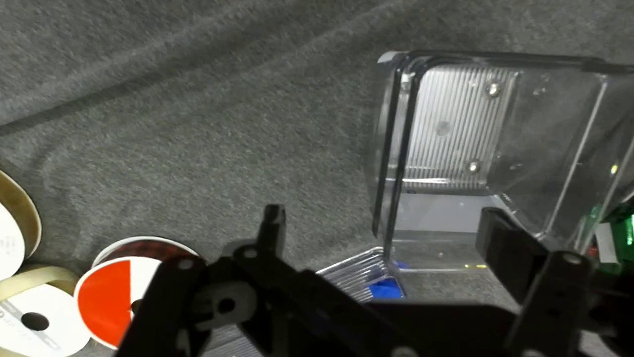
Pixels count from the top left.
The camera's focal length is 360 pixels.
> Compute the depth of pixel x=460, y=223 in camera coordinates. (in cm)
The depth is 24 cm.
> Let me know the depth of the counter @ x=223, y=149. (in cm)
About 26 cm from the camera.
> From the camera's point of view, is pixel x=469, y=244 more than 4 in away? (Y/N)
Y.
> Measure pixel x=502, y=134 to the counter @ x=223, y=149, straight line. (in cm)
~20 cm
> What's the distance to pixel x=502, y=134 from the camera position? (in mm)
That's 255 mm.
